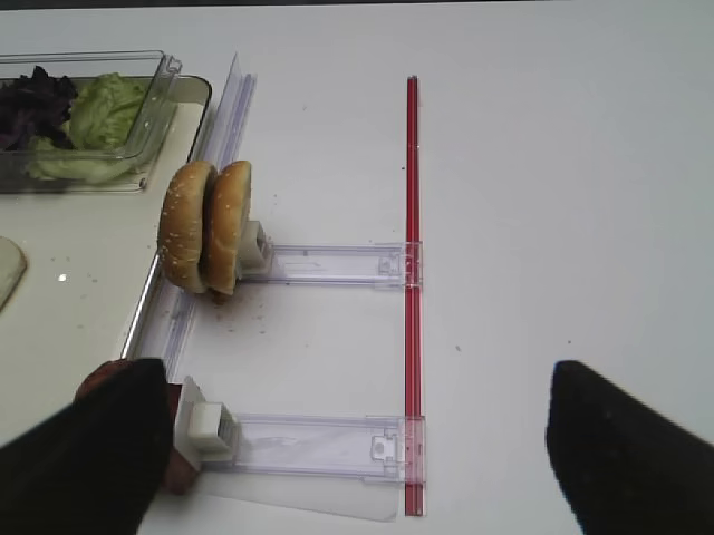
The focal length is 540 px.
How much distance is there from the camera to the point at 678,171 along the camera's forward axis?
1.465 ft

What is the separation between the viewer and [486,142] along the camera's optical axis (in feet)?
1.574

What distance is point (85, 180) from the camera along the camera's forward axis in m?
0.462

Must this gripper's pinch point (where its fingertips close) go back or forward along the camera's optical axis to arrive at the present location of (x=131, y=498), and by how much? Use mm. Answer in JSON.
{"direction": "back", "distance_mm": 18}

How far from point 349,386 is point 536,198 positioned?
21.4cm

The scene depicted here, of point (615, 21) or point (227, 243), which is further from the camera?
point (615, 21)

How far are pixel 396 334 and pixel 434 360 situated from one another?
31 millimetres

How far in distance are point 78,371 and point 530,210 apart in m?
0.348

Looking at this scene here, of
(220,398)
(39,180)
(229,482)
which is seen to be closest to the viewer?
(229,482)

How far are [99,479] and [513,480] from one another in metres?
0.274

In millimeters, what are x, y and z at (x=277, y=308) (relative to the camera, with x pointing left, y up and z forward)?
(59, -41, 389)

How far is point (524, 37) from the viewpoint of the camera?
0.569 m

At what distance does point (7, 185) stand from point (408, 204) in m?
0.340

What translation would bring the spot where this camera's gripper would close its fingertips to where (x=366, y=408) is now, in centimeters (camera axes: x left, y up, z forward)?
(-0.4, -6.6, 22.3)

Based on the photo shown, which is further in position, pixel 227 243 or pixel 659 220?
pixel 659 220

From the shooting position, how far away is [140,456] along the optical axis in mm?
104

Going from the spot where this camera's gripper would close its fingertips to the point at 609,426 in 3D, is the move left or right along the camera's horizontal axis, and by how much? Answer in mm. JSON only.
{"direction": "right", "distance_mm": 42}

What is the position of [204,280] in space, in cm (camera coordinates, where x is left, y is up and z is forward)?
(10.0, -1.9, 35.0)

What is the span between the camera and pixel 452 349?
363mm

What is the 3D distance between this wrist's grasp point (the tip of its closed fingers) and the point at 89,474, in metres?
0.053

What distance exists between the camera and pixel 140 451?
104 millimetres

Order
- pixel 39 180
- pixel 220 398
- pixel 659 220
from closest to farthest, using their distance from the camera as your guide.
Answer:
1. pixel 220 398
2. pixel 659 220
3. pixel 39 180

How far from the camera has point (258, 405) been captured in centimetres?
34.7

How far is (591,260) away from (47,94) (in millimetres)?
491

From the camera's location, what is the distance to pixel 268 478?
32.0 centimetres

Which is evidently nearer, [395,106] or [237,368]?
[237,368]

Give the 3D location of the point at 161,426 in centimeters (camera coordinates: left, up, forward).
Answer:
(4.1, -3.6, 11.4)
